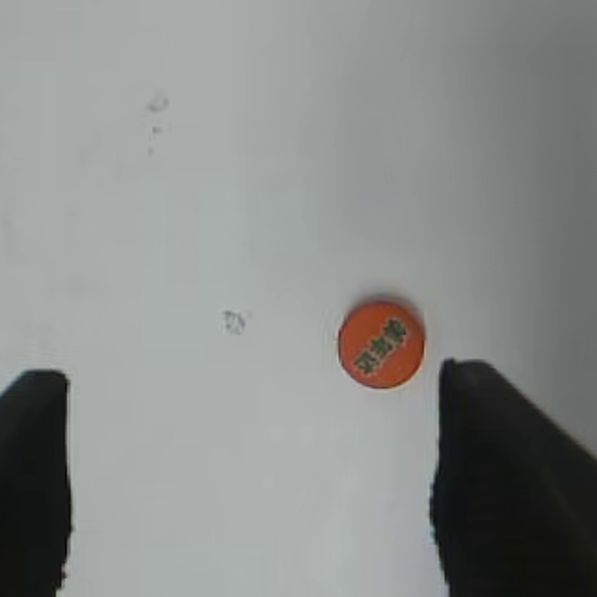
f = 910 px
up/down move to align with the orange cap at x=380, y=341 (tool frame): 8.1 centimeters down.
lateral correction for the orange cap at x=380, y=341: Right.
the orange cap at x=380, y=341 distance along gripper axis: 16.2 centimeters.
